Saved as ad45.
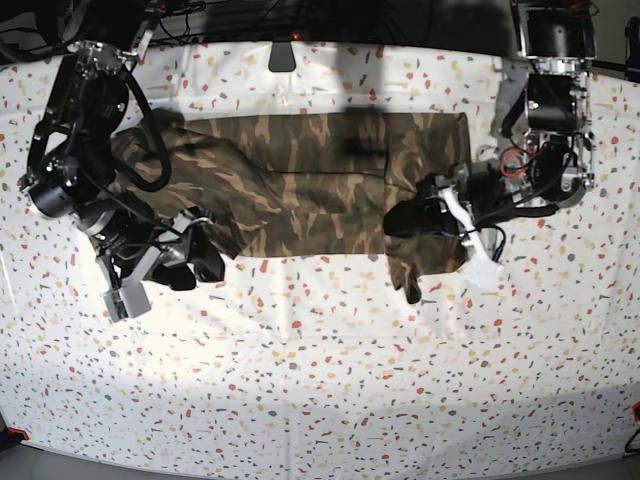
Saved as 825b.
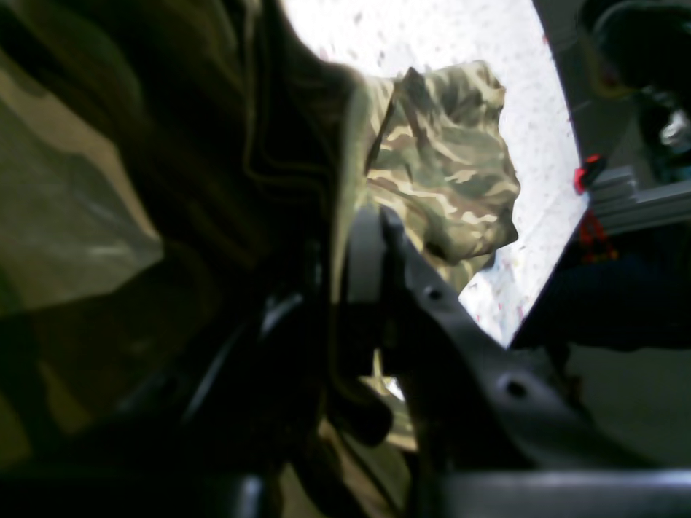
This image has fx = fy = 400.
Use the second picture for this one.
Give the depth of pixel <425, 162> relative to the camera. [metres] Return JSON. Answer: {"estimate_m": 0.314}
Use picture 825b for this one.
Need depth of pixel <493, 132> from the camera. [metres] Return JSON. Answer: {"estimate_m": 0.405}
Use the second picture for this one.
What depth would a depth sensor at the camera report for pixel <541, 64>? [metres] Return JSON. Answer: {"estimate_m": 0.635}
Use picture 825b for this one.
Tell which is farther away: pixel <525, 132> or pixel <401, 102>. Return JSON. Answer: {"estimate": "pixel <525, 132>"}
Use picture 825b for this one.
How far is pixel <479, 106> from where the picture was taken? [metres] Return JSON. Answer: {"estimate_m": 0.388}
